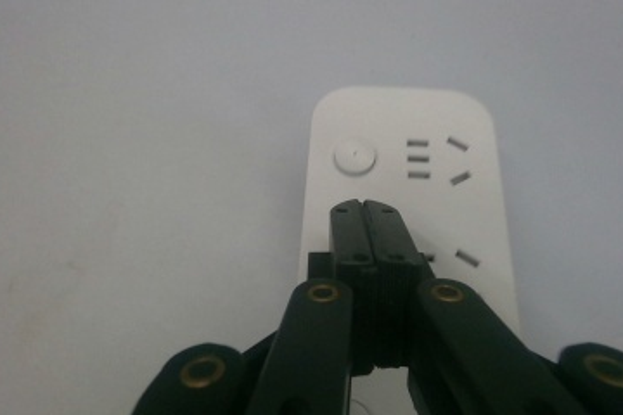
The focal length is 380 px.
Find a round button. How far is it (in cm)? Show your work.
Position in the image: (353, 158)
Opposite edges: (335, 153), (373, 162)
Size in the image = sqrt((373 - 335)**2 + (162 - 153)**2) = 39 px
Physical size ~ 1.3 cm
Depth = focal length * physical size / size in the image = 380 * 1.3 / 39 = 12.7 cm
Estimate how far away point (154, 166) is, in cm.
16.6
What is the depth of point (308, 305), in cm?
6.7
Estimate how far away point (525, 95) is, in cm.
17.8
